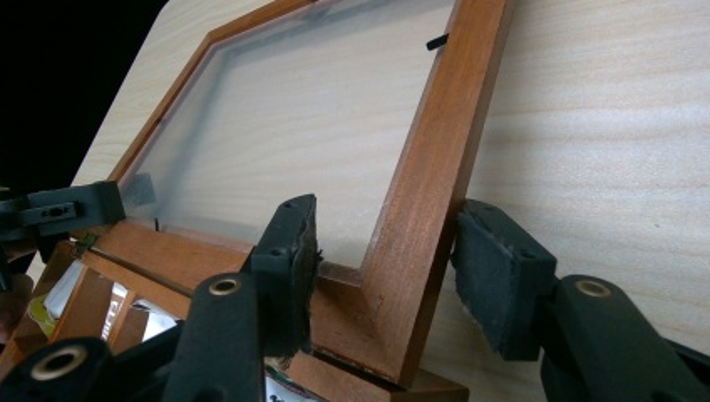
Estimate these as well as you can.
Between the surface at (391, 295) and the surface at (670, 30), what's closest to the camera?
the surface at (391, 295)
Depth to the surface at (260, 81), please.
about 26.2 cm
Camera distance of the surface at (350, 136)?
about 18.6 cm
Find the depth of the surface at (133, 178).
about 26.7 cm
